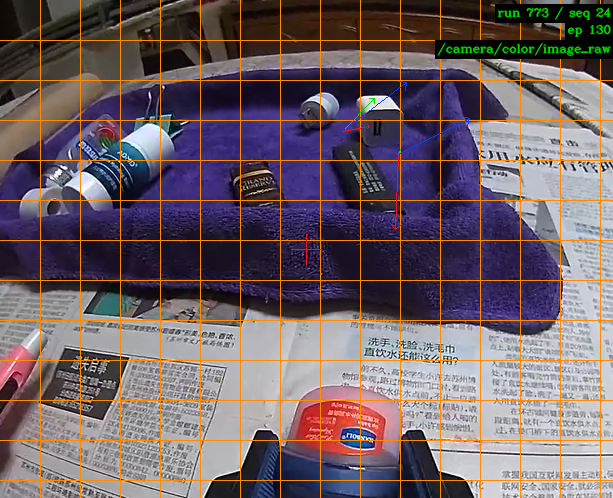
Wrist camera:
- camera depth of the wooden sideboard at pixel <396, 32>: 173.8 centimeters
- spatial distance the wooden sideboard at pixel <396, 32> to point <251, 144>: 182.7 centimeters
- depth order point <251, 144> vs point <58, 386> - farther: Point <251, 144>
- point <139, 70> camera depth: 151.0 centimeters
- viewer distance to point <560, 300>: 14.5 centimeters
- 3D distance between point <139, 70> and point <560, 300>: 178.1 centimeters
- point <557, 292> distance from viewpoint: 14.6 centimeters
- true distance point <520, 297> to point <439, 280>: 3.9 centimeters
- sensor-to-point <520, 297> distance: 14.8 centimeters
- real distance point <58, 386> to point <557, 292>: 21.8 centimeters
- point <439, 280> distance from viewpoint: 14.2 centimeters
